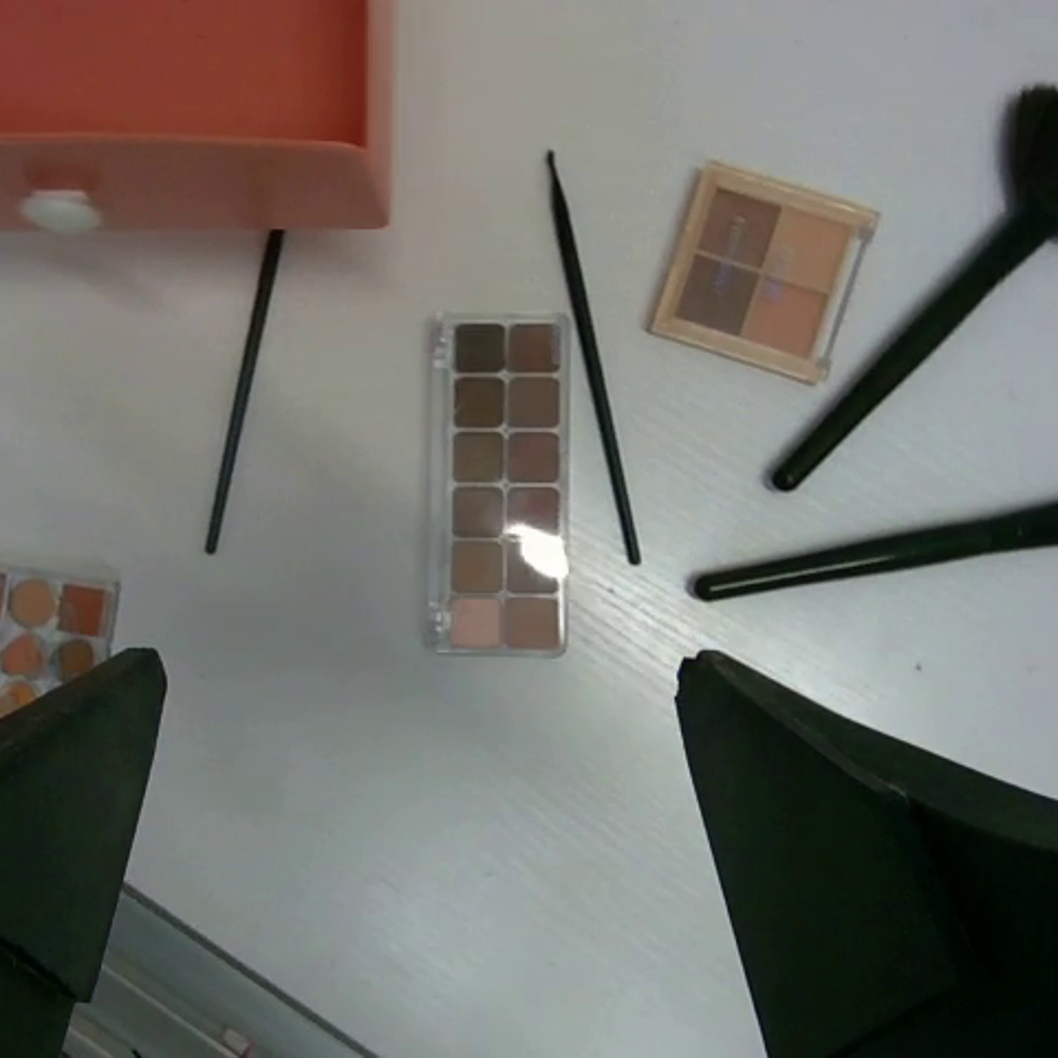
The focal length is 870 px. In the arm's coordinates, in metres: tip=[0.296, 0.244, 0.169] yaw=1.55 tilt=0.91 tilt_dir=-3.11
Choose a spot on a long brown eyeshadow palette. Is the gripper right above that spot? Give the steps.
Long brown eyeshadow palette: pixel (499, 567)
Going straight down, the gripper lands at: (459, 622)
Error right in the picture ≈ 0.016 m
Error up in the picture ≈ 0.020 m
Picture right, in the arm's axes = (cos(yaw), sin(yaw)) = (cos(1.55), sin(1.55)) = (0.021, 1.000)
Picture up, in the arm's axes = (-sin(yaw), cos(yaw)) = (-1.000, 0.021)
Move = error right · picture right + error up · picture up = 0.016 · (0.021, 1.000) + 0.020 · (-1.000, 0.021) = (-0.020, 0.016) m
New position = tip + move = (0.296, 0.244) + (-0.020, 0.016) = (0.276, 0.260) m
Distance to move = √((-0.020)² + 0.016²) = 0.026 m
Lined up (within 0.02 m)? 0.026 ≥ 0.02, so no
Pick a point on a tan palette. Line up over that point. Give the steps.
Tan palette: pixel (768, 252)
Going straight down, the gripper lands at: (459, 622)
Error right in the picture ≈ 0.119 m
Error up in the picture ≈ 0.139 m
Picture right, in the arm's axes = (cos(yaw), sin(yaw)) = (cos(1.55), sin(1.55)) = (0.021, 1.000)
Picture up, in the arm's axes = (-sin(yaw), cos(yaw)) = (-1.000, 0.021)
Move = error right · picture right + error up · picture up = 0.119 · (0.021, 1.000) + 0.139 · (-1.000, 0.021) = (-0.137, 0.122) m
New position = tip + move = (0.296, 0.244) + (-0.137, 0.122) = (0.159, 0.366) m
Distance to move = √((-0.137)² + 0.122²) = 0.183 m
Already lined up (within 0.02 m)? 0.183 ≥ 0.02, so no
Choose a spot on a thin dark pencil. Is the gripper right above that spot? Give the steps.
Thin dark pencil: pixel (230, 463)
Going straight down, the gripper lands at: (459, 622)
Error right in the picture ≈ -0.088 m
Error up in the picture ≈ 0.062 m
Picture right, in the arm's axes = (cos(yaw), sin(yaw)) = (cos(1.55), sin(1.55)) = (0.021, 1.000)
Picture up, in the arm's axes = (-sin(yaw), cos(yaw)) = (-1.000, 0.021)
Move = error right · picture right + error up · picture up = -0.088 · (0.021, 1.000) + 0.062 · (-1.000, 0.021) = (-0.064, -0.087) m
New position = tip + move = (0.296, 0.244) + (-0.064, -0.087) = (0.232, 0.157) m
Distance to move = √((-0.064)² + (-0.087)²) = 0.108 m
Lined up (within 0.02 m)? 0.108 ≥ 0.02, so no
